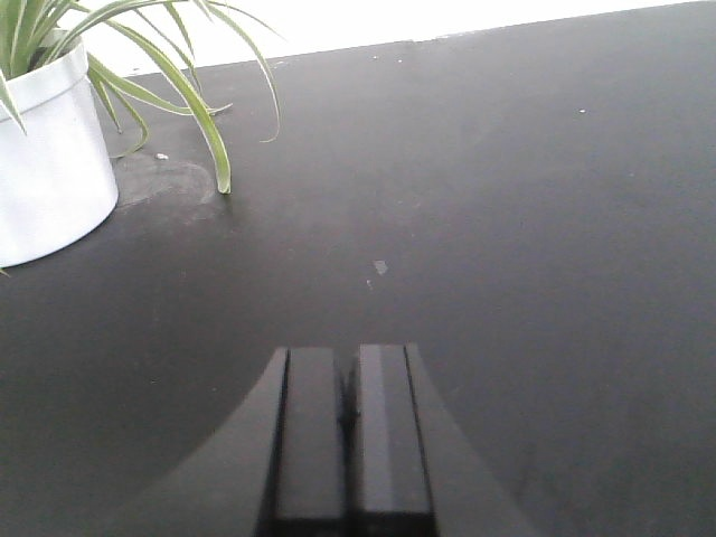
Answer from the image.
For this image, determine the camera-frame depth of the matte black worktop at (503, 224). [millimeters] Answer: 375 millimeters
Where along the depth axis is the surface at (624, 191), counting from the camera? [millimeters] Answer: 386 millimeters
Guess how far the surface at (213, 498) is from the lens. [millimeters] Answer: 70 millimeters
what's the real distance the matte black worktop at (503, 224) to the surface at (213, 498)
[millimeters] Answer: 332 millimeters
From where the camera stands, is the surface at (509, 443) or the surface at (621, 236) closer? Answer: the surface at (509, 443)
